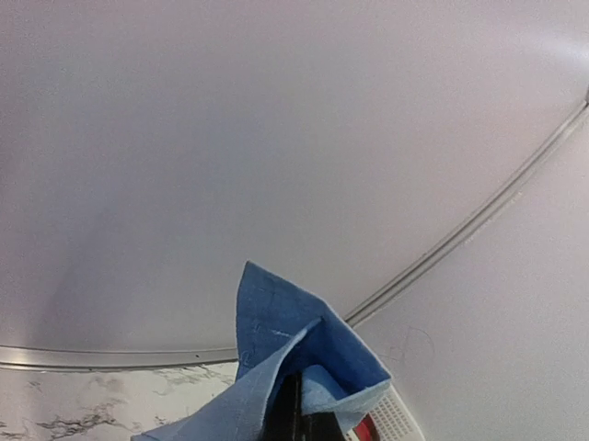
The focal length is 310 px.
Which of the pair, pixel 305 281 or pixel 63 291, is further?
pixel 305 281

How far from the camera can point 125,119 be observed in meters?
0.16

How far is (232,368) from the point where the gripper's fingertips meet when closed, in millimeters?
474

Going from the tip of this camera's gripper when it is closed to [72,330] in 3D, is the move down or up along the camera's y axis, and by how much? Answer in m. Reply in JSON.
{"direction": "down", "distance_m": 0.067}

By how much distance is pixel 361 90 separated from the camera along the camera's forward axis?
234 mm

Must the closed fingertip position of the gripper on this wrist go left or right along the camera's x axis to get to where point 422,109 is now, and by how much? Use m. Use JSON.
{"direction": "right", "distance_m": 0.124}

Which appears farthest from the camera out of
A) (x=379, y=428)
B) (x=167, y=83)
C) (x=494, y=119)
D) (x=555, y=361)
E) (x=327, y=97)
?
(x=379, y=428)

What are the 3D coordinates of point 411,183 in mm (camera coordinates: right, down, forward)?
(148, -58, 392)

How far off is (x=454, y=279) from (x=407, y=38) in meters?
0.59

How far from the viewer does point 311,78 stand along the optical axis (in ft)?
0.67

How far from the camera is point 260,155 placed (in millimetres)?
241

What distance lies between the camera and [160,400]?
0.36 m

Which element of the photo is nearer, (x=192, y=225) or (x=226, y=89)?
(x=226, y=89)

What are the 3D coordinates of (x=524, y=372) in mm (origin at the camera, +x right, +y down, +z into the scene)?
(486, 317, 502)

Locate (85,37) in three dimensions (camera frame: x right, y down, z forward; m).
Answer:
(-0.111, -0.098, 0.113)

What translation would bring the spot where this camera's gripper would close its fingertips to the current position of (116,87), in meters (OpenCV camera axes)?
(-0.106, -0.133, 0.051)

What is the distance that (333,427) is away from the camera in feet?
0.20

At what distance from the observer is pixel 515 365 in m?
0.52

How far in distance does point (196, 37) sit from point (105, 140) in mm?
84

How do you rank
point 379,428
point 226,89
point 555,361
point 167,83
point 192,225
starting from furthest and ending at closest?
point 379,428 > point 555,361 > point 192,225 > point 226,89 > point 167,83

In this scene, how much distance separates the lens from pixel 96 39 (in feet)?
0.39

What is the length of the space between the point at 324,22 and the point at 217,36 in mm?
71

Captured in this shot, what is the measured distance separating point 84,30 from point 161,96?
0.06m

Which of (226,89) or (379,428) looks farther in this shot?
(379,428)

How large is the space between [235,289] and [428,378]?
0.53 meters

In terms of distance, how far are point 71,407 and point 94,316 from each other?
0.415ft

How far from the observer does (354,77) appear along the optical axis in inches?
8.71
